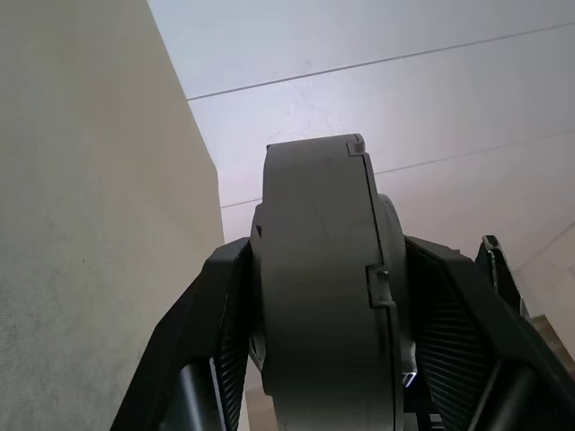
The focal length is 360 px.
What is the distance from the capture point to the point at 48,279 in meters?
0.210

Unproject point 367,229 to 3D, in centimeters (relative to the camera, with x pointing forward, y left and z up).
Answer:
(8.1, -1.9, -0.3)

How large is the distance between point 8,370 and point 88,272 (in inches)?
3.66

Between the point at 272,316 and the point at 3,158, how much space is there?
0.674 ft

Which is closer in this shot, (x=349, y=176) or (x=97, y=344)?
(x=349, y=176)

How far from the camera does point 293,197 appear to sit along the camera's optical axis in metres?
0.088

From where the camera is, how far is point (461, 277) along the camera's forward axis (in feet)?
0.227

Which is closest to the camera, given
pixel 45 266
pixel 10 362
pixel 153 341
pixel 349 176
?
pixel 153 341

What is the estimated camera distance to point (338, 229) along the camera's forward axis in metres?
0.081

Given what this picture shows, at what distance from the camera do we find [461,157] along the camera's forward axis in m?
0.954

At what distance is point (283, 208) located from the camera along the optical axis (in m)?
0.086

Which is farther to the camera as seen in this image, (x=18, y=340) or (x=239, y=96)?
(x=239, y=96)

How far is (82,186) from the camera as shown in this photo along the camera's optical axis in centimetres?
27.2

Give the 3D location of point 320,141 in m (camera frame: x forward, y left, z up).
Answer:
(0.105, -0.010, 0.023)

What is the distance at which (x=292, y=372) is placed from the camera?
0.245 feet

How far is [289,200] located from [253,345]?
0.037m

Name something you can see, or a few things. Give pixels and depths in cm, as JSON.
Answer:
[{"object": "round grey motor housing", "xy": [319, 287], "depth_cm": 7.6}]

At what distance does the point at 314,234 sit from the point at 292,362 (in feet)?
0.092
